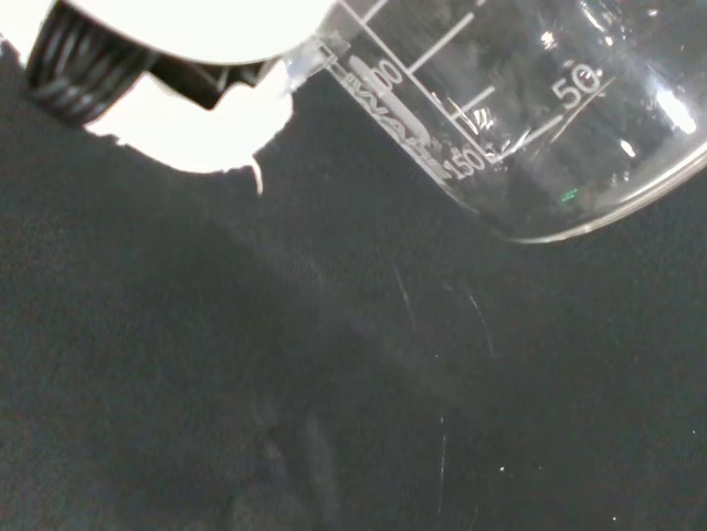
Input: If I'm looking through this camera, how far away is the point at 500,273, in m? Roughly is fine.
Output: 0.29
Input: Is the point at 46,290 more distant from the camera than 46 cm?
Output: nope
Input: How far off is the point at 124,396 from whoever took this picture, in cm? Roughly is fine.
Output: 22
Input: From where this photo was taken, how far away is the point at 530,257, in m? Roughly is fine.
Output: 0.30
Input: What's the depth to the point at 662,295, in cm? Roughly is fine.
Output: 34
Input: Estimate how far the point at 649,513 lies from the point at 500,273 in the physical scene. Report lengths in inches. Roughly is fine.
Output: 6
